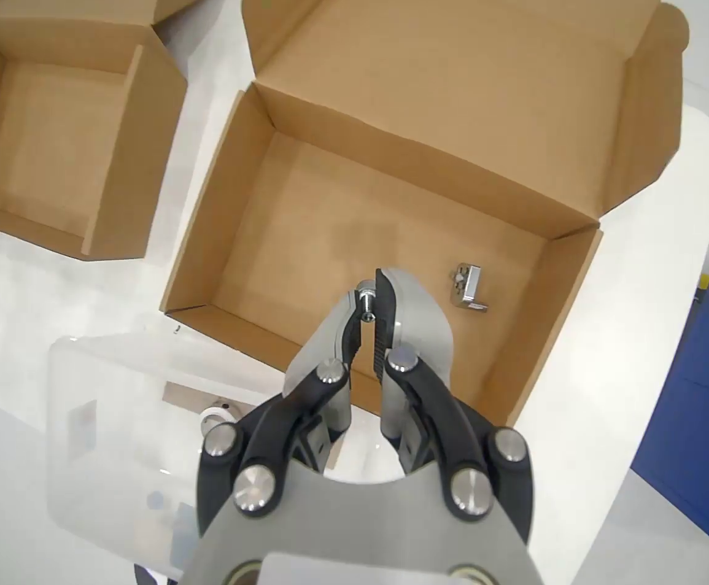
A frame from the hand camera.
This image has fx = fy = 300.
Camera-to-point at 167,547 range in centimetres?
27.0 cm

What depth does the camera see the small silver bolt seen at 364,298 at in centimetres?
12.5 cm

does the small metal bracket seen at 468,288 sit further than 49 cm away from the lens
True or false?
false

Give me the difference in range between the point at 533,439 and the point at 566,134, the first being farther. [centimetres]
6.4 cm

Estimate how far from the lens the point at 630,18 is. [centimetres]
25.0 cm

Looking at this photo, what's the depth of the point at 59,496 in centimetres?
26.4 cm

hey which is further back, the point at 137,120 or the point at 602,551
the point at 602,551

